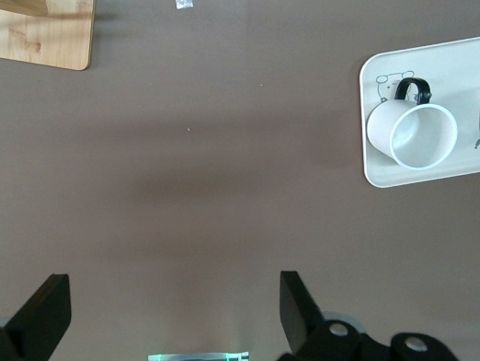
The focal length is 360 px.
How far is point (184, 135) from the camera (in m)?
0.565
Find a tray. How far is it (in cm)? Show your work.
Pixel: (455, 67)
Opposite edges: (424, 47), (431, 180)
Span in pixels = √((431 − 424)² + (180 − 47)²) = 133 px
Real span ≈ 21.8 cm
Depth = focal length × real span / span in pixels = 360 × 21.8 / 133 = 59.0 cm
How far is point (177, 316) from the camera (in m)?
0.650
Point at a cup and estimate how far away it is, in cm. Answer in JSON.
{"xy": [416, 134], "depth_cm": 57.2}
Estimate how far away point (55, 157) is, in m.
0.569
